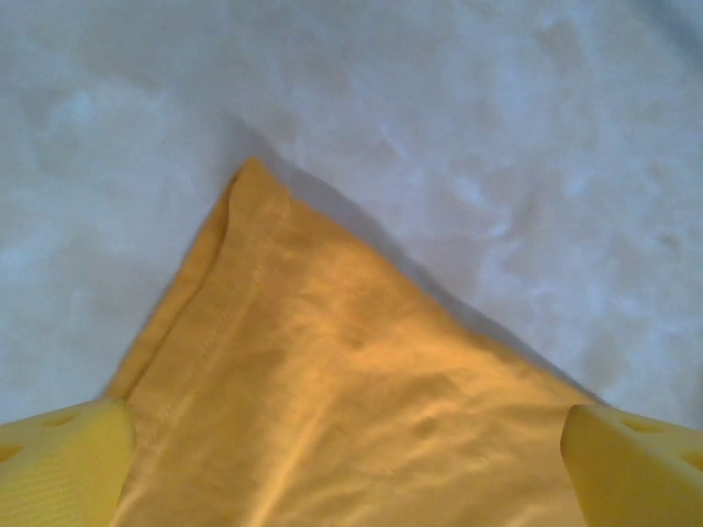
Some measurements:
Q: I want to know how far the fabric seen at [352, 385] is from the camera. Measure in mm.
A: 204 mm
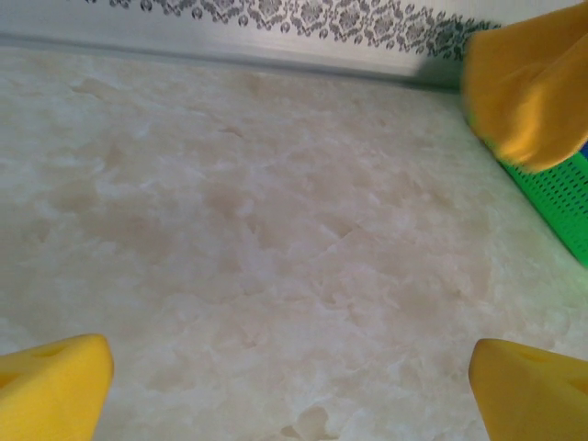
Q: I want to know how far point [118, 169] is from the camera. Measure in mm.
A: 346 mm
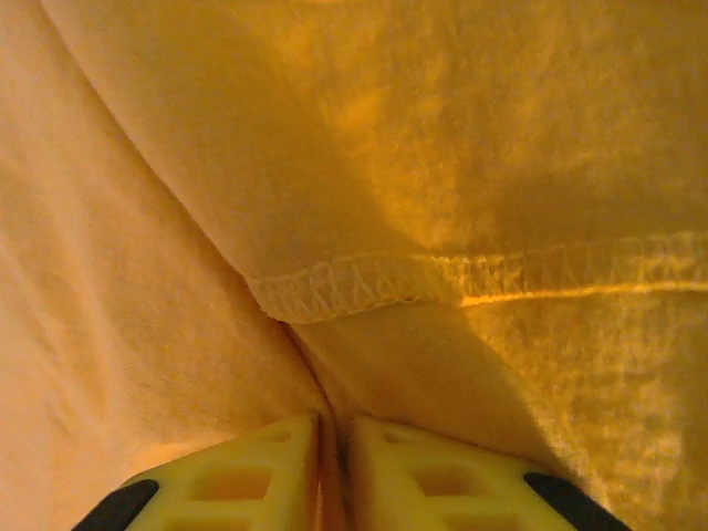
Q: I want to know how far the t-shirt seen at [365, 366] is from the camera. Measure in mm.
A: 80 mm
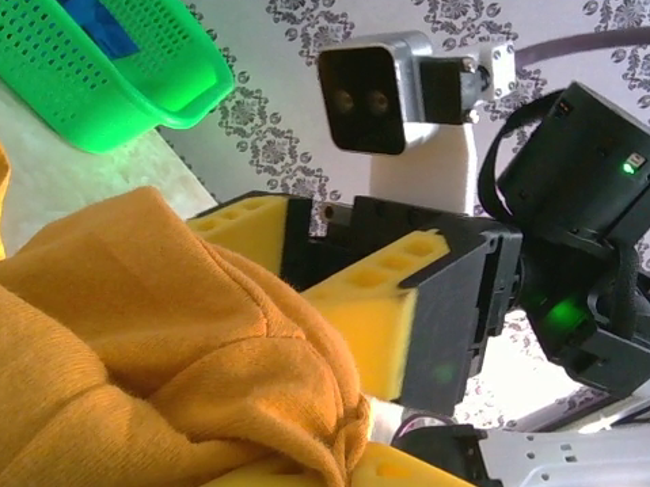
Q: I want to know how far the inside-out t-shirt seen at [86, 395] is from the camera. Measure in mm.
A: 71 mm
